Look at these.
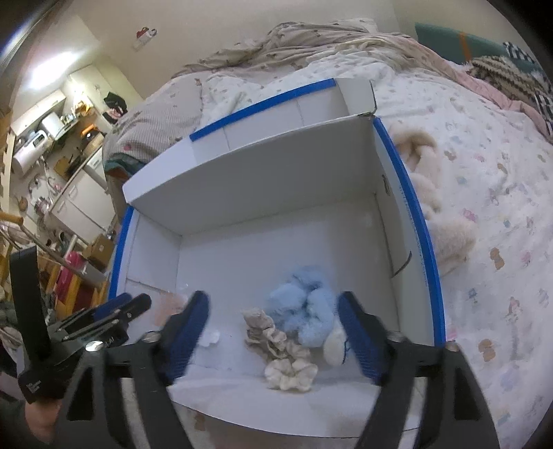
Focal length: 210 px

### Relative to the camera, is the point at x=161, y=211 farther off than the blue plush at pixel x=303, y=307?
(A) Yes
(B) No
A

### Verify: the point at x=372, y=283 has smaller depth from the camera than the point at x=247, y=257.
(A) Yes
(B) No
A

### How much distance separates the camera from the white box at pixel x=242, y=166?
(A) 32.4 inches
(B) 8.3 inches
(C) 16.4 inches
B

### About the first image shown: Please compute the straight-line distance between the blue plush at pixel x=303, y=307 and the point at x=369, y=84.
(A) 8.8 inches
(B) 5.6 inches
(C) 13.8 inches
A

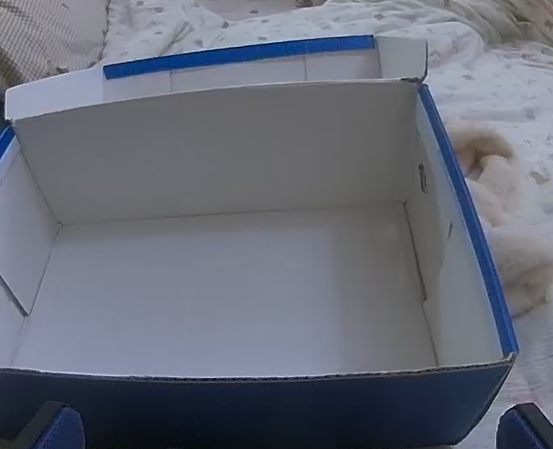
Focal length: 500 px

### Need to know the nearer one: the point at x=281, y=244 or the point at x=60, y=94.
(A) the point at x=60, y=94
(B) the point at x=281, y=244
B

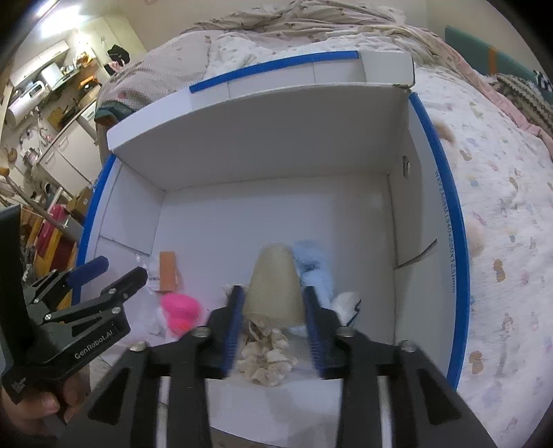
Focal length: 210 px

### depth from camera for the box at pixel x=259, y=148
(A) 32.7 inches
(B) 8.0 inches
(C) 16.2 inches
B

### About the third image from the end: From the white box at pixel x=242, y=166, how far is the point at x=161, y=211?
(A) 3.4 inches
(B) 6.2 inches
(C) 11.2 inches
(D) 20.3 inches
B

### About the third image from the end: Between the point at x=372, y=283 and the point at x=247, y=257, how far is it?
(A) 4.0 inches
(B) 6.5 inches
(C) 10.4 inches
B

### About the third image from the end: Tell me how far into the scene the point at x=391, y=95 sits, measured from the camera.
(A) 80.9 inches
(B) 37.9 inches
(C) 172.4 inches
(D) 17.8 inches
D

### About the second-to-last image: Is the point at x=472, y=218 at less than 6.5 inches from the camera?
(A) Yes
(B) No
B

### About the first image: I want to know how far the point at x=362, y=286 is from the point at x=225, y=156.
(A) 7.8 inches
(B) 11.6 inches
A

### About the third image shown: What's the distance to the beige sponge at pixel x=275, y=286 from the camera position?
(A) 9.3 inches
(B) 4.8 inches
B

